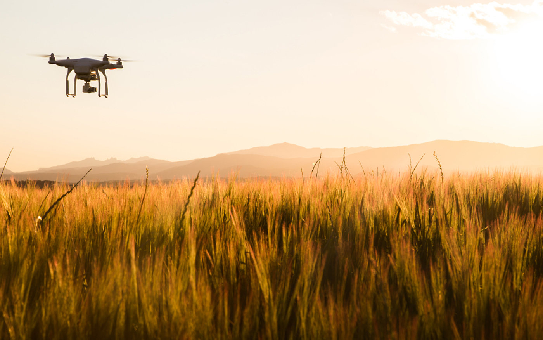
Held next to each other, which is bigger, the drone at (x=87, y=71) or the drone landing gear at (x=87, y=83)? Use a full sentence.
Answer:
Of the drone at (x=87, y=71) and the drone landing gear at (x=87, y=83), the bigger one in real life is the drone.
